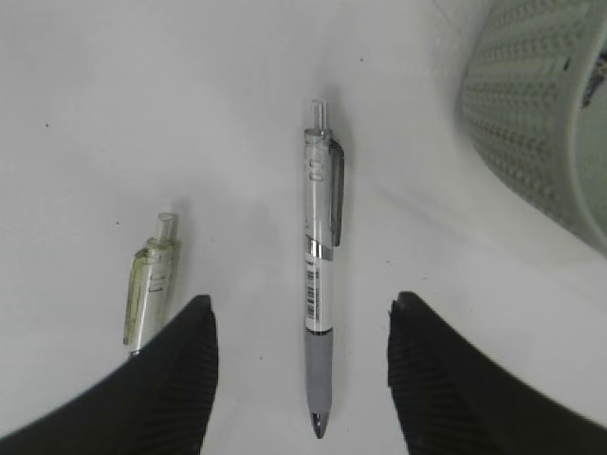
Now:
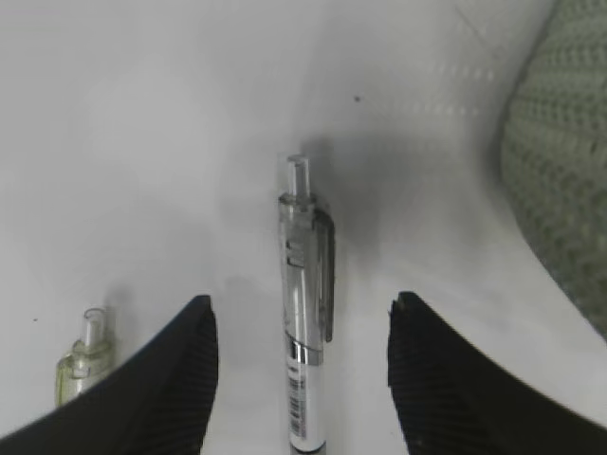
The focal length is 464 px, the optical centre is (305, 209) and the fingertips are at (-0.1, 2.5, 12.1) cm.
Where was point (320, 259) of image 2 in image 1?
[333, 177]
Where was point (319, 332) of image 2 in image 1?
[330, 234]
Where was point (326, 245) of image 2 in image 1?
[338, 167]
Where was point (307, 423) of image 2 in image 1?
[320, 308]
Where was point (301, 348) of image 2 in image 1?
[316, 244]
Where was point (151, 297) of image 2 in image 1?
[205, 206]
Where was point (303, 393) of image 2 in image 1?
[318, 282]
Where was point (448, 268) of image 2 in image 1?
[426, 188]
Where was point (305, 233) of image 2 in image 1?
[324, 155]
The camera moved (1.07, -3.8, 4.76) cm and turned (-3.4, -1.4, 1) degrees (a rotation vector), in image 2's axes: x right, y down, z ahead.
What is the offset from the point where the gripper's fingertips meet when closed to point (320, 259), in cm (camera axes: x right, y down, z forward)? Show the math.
Match in image 1: (333, 177)
Lens distortion: small
With the camera's turn undone = (333, 177) rotated by (3.4, 1.4, -1) degrees = (344, 149)
Disparity in y = 149 - 259 = -110 px
Pixels from centre = 149 - 209 = -60 px
Depth = (focal length * move down - pixels from centre * move ahead) / disparity = (464 * (-3.8) - (-60) * 4.76) / (-110) = (-1763.2 - (-285.6)) / (-110) = -1477.6 / (-110) = 13.4 cm
Right of the camera = (x - centre x) * depth / focal length = (320 - 305) * 13.4 / 464 = 0.4 cm
Down from the camera = (y - centre y) * depth / focal length = (259 - 209) * 13.4 / 464 = 1.4 cm
Offset = (right, down, depth) - fingertips = (0.4, 1.4, 13.4) - (-0.1, 2.5, 12.1) = (0.5, -1.1, 1.3) cm
Is that point where the fingertips would close? no
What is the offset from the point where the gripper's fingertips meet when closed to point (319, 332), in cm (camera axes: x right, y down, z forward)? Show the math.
Match in image 1: (330, 234)
Lens distortion: small
With the camera's turn undone = (330, 234) rotated by (3.4, 1.4, -1) degrees = (342, 206)
Disparity in y = 206 - 332 = -126 px
Pixels from centre = 206 - 209 = -3 px
Depth = (focal length * move down - pixels from centre * move ahead) / disparity = (464 * (-3.8) - (-3) * 4.76) / (-126) = (-1763.2 - (-14.28)) / (-126) = -1748.92 / (-126) = 13.9 cm
Right of the camera = (x - centre x) * depth / focal length = (319 - 305) * 13.9 / 464 = 0.4 cm
Down from the camera = (y - centre y) * depth / focal length = (332 - 209) * 13.9 / 464 = 3.7 cm
Offset = (right, down, depth) - fingertips = (0.4, 3.7, 13.9) - (-0.1, 2.5, 12.1) = (0.5, 1.2, 1.8) cm
Is that point where the fingertips would close? maybe
